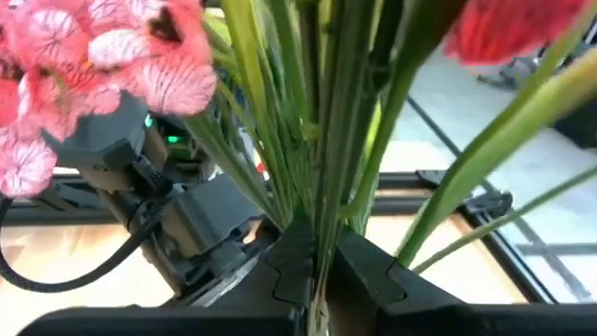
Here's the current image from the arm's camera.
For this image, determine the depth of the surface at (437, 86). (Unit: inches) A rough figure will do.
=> 122 inches
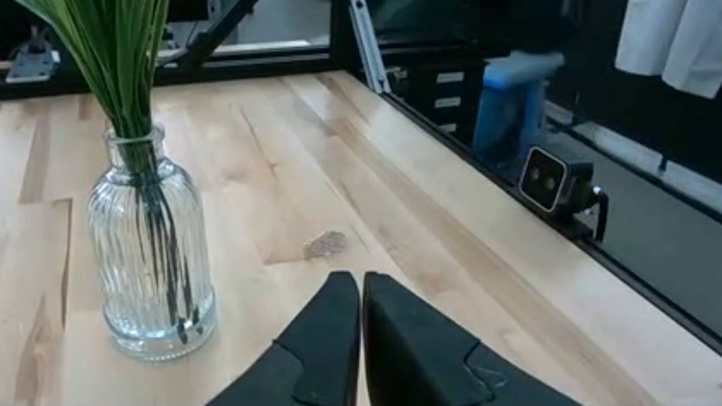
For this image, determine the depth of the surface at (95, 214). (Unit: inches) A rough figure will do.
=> 11 inches
